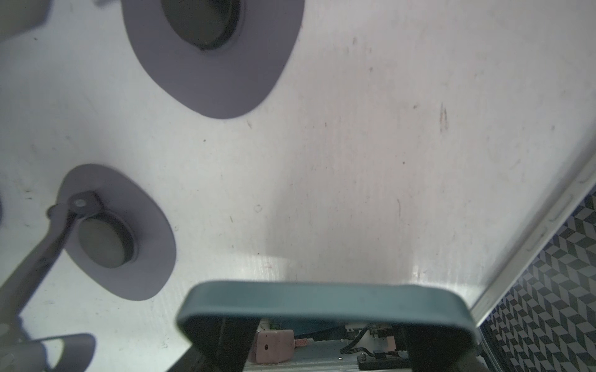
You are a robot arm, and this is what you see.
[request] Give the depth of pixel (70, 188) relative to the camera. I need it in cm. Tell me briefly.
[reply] The depth is 12.9 centimeters.
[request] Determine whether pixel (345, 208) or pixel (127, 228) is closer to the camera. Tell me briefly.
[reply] Pretty sure it's pixel (345, 208).
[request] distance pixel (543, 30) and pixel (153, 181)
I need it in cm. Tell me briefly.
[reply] About 18.7 centimeters, straight-line.
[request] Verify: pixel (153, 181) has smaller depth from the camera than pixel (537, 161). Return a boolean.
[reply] False
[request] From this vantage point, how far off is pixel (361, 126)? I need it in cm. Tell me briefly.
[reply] Estimated at 9.3 centimeters.
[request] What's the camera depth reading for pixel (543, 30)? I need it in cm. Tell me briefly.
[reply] 7.6 centimeters from the camera.
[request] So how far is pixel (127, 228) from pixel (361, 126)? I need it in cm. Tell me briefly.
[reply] Around 14.7 centimeters, point to point.
